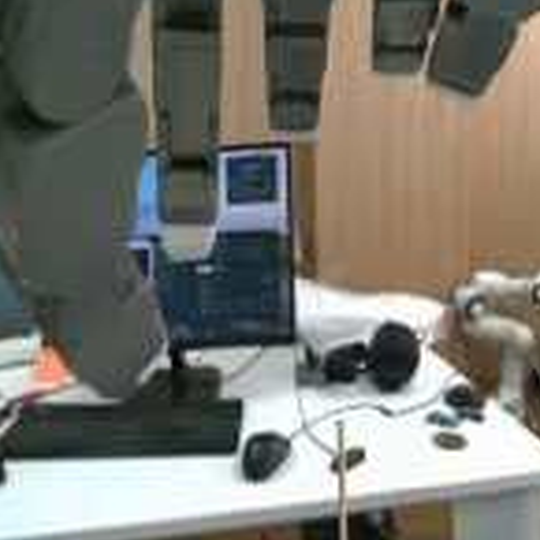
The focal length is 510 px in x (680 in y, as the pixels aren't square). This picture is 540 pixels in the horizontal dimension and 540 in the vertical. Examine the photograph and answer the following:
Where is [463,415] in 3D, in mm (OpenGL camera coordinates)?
(362, -204, -962)

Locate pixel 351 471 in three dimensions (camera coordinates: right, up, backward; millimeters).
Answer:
(129, -239, -814)

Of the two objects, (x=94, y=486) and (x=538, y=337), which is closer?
(x=94, y=486)

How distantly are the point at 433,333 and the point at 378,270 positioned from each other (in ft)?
4.732

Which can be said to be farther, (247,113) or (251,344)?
(247,113)

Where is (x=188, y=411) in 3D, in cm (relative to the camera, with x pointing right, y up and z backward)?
(-15.7, -20.4, -98.5)

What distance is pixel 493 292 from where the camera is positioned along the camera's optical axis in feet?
8.597

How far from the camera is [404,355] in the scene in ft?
3.462

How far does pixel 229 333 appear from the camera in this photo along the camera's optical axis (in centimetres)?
106.7

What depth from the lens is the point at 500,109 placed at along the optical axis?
2.748 metres

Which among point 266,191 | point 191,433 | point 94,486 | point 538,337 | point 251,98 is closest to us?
point 94,486

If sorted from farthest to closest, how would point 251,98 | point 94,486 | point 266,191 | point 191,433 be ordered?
point 251,98, point 266,191, point 191,433, point 94,486

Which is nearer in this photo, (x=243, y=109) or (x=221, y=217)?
(x=221, y=217)

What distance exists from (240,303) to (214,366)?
16.7 cm

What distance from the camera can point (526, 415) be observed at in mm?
2791

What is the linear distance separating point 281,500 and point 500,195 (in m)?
2.462

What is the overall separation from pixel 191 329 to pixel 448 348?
206.9 cm

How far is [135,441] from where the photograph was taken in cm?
89.7

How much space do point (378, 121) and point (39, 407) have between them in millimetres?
1987

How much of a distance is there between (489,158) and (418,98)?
1.682 feet

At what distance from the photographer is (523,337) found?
2.567m

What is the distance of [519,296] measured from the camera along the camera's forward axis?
2675mm

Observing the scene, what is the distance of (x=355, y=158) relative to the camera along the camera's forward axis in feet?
8.395
